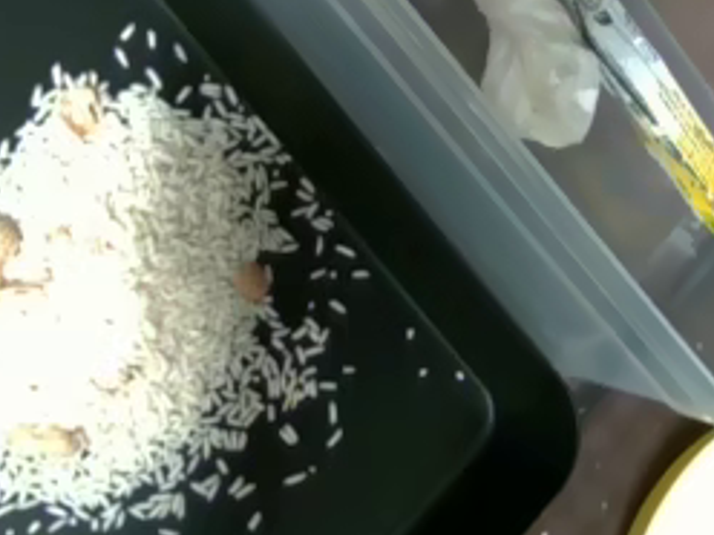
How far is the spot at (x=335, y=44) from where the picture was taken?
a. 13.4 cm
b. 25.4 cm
b.
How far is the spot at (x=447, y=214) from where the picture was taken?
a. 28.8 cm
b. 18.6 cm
a.
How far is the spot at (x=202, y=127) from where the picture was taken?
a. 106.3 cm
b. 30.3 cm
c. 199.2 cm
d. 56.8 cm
b.
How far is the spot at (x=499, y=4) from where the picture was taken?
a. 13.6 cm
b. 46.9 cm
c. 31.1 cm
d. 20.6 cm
c.
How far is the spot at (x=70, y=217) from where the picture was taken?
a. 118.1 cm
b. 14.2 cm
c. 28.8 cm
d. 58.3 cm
c.
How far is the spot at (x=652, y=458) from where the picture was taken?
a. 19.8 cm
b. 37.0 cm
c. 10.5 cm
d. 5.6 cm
b.
